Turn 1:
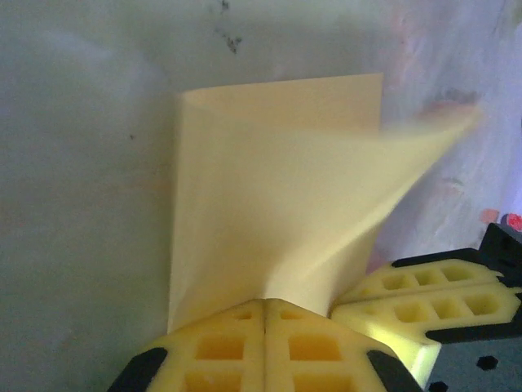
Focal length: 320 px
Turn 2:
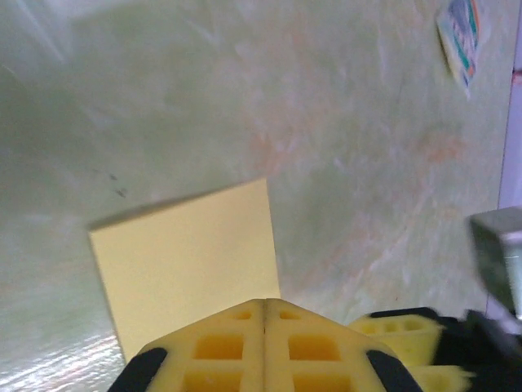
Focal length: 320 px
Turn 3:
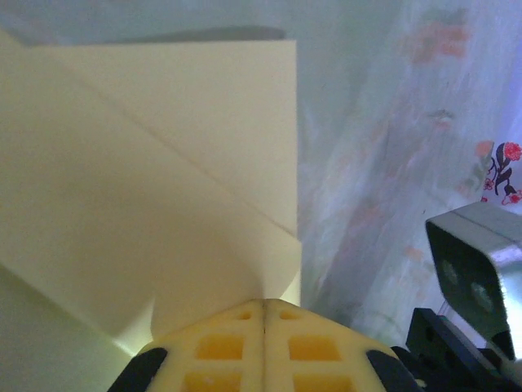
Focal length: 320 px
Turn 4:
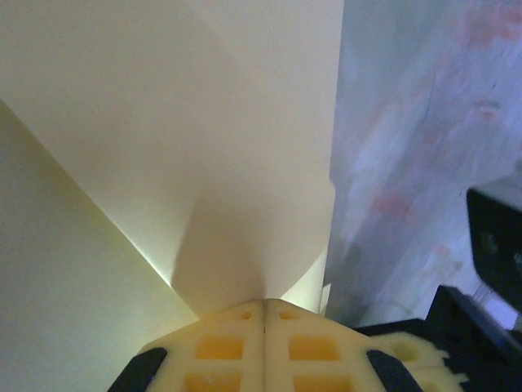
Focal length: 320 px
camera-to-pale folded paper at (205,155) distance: 7 cm
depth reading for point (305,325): 7 cm
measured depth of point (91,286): 6 cm
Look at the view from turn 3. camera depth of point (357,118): 12 cm
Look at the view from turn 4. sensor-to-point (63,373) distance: 6 cm
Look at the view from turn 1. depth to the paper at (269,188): 9 cm
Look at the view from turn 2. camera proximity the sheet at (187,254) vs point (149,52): Point (149,52)
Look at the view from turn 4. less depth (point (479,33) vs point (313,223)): Point (313,223)
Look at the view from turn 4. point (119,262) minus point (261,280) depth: -3 cm
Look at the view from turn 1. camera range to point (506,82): 30 cm
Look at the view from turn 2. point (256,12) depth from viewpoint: 17 cm
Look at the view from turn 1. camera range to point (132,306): 6 cm
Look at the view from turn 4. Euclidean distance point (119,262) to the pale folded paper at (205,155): 3 cm
